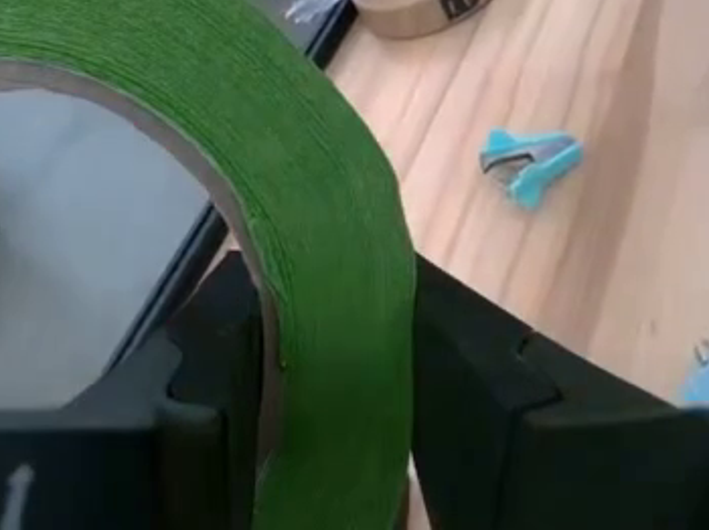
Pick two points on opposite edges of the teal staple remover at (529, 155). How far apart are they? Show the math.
Real span ≈ 4.3 cm
Endpoints: (501, 130), (555, 179)
Apparent span = √((555 − 501)² + (179 − 130)²) = 73 px
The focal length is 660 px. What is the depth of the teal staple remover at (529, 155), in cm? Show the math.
Depth = focal length × real span / apparent span = 660 × 4.3 / 73 = 38.9 cm
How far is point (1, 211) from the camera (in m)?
3.09
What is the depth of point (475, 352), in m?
0.07
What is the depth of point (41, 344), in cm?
224.2
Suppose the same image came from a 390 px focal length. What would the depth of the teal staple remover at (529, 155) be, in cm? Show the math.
Depth = focal length × real span / apparent span = 390 × 4.3 / 73 = 23.0 cm
